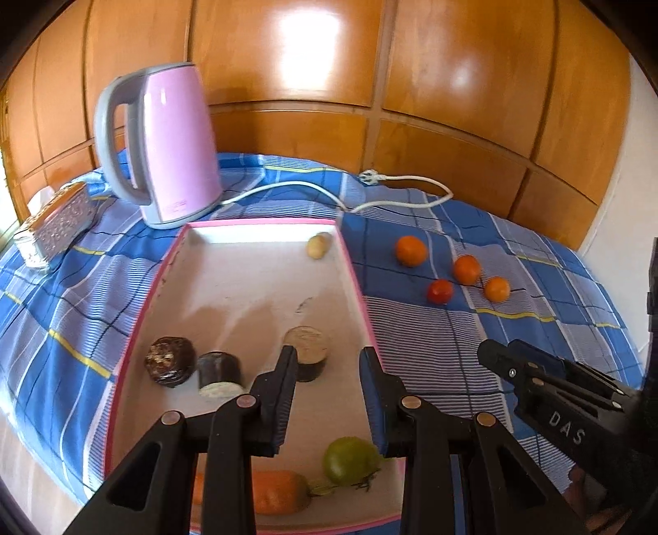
The camera sees the surface at [215, 304] at a depth of 8.8 inches.
The distance from the surface at [468, 417] to the green fruit seen at [349, 459] is 4.6 inches.
Looking through the camera, the green fruit seen at [349, 459] is about 4.7 inches away.
The scene depth at the carrot seen at [275, 492] is 3.9 inches.
The pink kettle seen at [172, 144] sits 9.6 inches from the camera.
The real-world distance between the small yellowish fruit seen at [318, 245] and the carrot seen at [275, 492] is approximately 9.2 inches.
